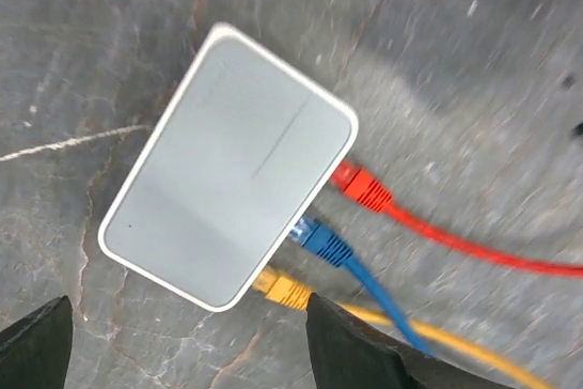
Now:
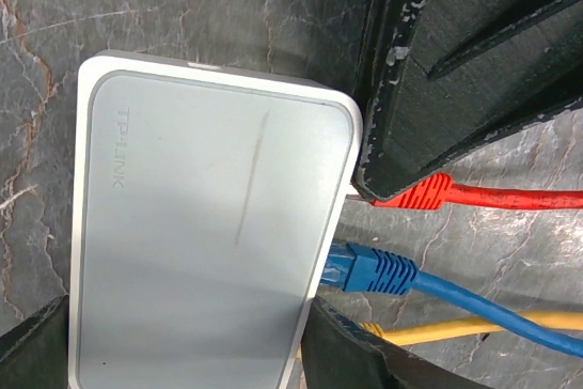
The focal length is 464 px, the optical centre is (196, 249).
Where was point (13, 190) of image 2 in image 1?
[135, 123]
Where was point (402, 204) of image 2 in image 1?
moved
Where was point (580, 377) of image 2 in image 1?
out of view
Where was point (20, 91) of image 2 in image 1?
[175, 67]
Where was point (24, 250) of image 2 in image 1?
[119, 164]
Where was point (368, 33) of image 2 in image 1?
moved
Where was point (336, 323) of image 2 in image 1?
on the gripper
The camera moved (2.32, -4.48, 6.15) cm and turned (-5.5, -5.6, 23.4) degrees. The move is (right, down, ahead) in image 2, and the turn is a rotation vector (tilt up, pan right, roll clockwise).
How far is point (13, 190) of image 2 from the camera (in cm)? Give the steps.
Same point in image 1: (135, 123)
Lens distortion: small
Corrected for the turn = (135, 123) rotated by (5.5, 5.6, -23.4) degrees = (124, 103)
Parallax in x = 124 - 13 = 111 px
Pixels from centre = 124 - 196 = -72 px
Depth = (focal length * move right - pixels from centre * move ahead) / parallax = (464 * 2.32 - (-72) * 6.15) / 111 = (1076.48 - (-442.8)) / 111 = 1519.28 / 111 = 13.7 cm
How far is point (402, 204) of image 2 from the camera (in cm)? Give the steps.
Same point in image 1: it moved, so can't triangulate
Estimated depth ~ 13.7 cm
